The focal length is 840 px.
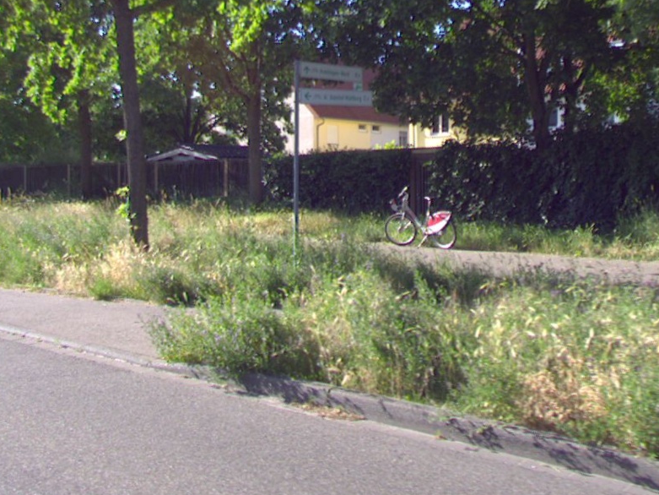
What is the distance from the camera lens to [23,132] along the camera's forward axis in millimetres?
37130

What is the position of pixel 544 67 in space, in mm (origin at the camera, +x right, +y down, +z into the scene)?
(5564, -4519, 21408)

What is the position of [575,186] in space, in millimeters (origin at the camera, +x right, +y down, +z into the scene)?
(5589, -1369, 19150)

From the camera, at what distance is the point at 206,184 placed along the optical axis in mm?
29546

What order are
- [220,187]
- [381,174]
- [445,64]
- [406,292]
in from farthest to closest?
1. [220,187]
2. [381,174]
3. [445,64]
4. [406,292]

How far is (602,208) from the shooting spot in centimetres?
1899

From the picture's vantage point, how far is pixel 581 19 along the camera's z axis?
17.8 meters

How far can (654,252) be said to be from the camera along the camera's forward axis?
46.7ft

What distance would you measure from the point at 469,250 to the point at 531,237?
2475 millimetres

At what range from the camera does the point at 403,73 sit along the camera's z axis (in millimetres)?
19033

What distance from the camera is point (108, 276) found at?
11.2 m

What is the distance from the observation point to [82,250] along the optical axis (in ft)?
42.6

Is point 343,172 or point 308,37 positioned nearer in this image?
point 308,37

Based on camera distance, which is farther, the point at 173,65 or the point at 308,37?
the point at 308,37

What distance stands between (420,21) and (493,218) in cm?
550

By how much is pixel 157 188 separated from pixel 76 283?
67.3 ft

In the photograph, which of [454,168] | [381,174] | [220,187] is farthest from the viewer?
[220,187]

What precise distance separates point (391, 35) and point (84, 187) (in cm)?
1672

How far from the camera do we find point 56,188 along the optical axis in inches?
1500

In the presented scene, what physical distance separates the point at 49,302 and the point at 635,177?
505 inches

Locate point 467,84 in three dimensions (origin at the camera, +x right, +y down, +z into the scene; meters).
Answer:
(3.04, -3.48, 18.23)

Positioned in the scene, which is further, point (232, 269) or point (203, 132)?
point (203, 132)

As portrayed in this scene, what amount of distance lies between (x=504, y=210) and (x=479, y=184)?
1.01 metres
